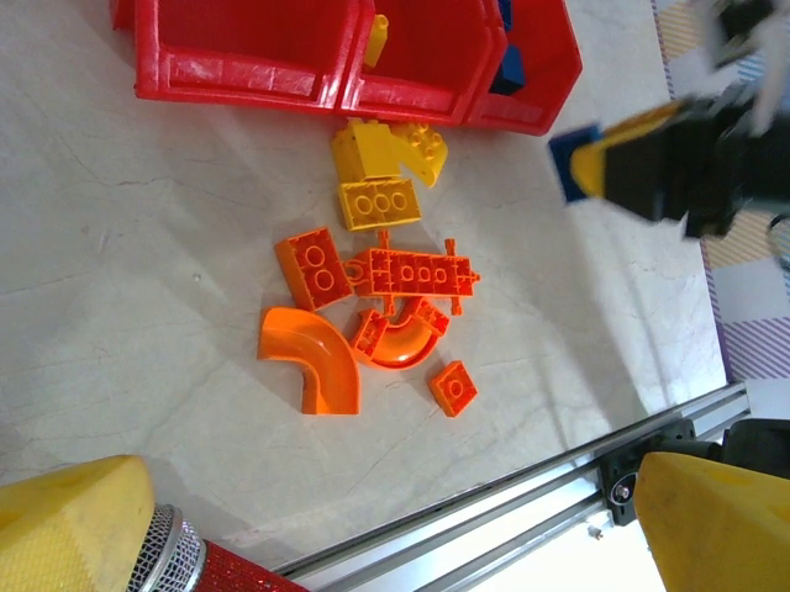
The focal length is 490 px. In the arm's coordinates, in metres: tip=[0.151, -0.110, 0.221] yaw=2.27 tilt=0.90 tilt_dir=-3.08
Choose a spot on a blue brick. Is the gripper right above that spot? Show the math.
Blue brick: at (563, 144)
Where the gripper would land: (155, 435)
Offset right in the picture ≈ 0.221 m
Offset up in the picture ≈ 0.190 m
Picture right, in the arm's axes = (cos(yaw), sin(yaw)) = (cos(2.27), sin(2.27)) = (-0.644, 0.765)
Picture up, in the arm's axes = (-sin(yaw), cos(yaw)) = (-0.765, -0.644)
Move = offset right * picture right + offset up * picture up = 0.221 * (-0.644, 0.765) + 0.190 * (-0.765, -0.644) = (-0.288, 0.047) m
Goal = tip + move = (0.151, -0.110) + (-0.288, 0.047) = (-0.137, -0.063) m
Length of the move = sqrt((-0.288)^2 + 0.047^2) = 0.292 m
Lined up (within 0.02 m)? 0.292 >= 0.02, so no
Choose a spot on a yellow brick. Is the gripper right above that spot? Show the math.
Yellow brick: at (377, 204)
Where the gripper would land: (155, 435)
Offset right in the picture ≈ 0.130 m
Offset up in the picture ≈ 0.157 m
Picture right, in the arm's axes = (cos(yaw), sin(yaw)) = (cos(2.27), sin(2.27)) = (-0.644, 0.765)
Picture up, in the arm's axes = (-sin(yaw), cos(yaw)) = (-0.765, -0.644)
Move = offset right * picture right + offset up * picture up = 0.130 * (-0.644, 0.765) + 0.157 * (-0.765, -0.644) = (-0.204, -0.002) m
Goal = tip + move = (0.151, -0.110) + (-0.204, -0.002) = (-0.053, -0.112) m
Length of the move = sqrt((-0.204)^2 + (-0.002)^2) = 0.204 m
Lined up (within 0.02 m)? 0.204 >= 0.02, so no
